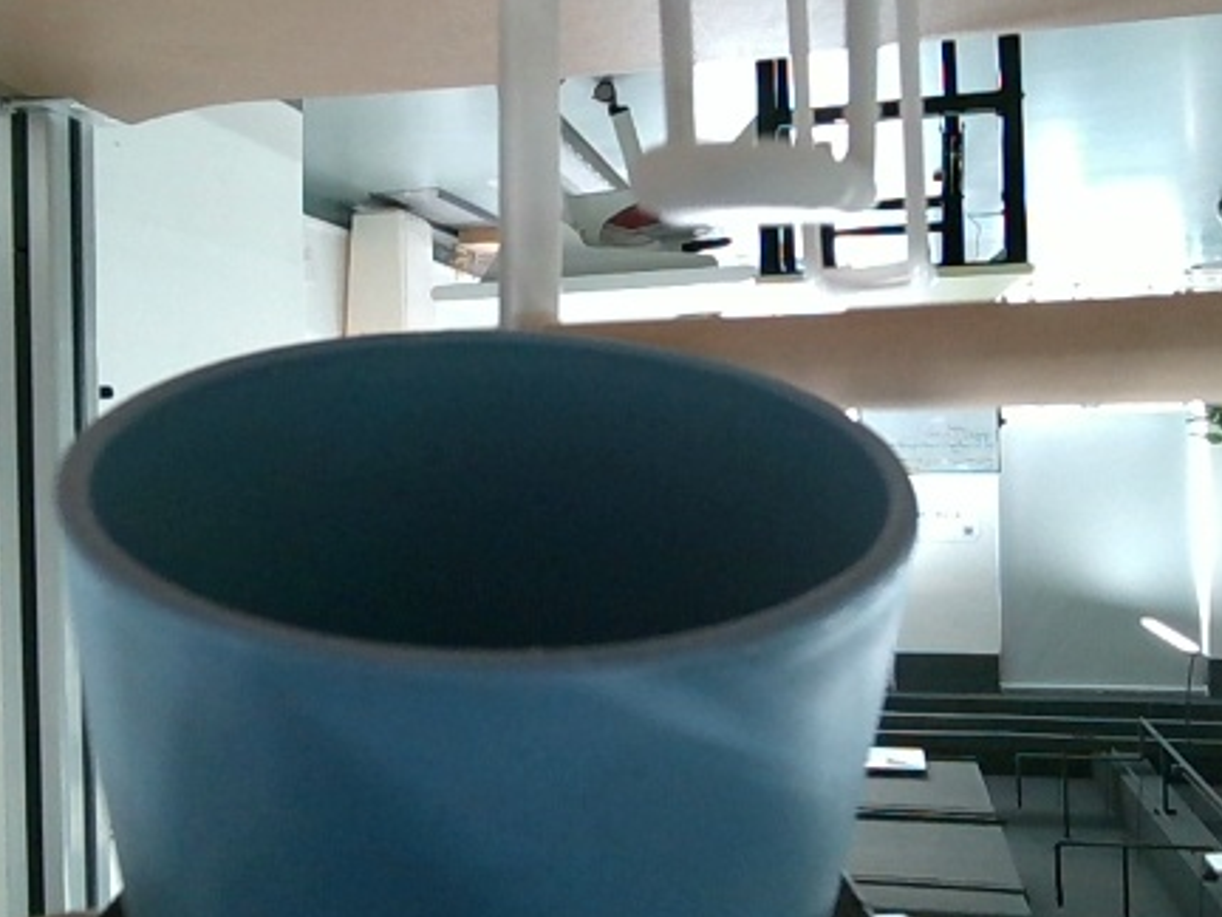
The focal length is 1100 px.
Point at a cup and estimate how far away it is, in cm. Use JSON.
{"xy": [414, 658], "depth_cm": 7.3}
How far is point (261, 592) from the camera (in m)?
0.126
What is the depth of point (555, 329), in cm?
13.3
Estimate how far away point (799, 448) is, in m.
0.116
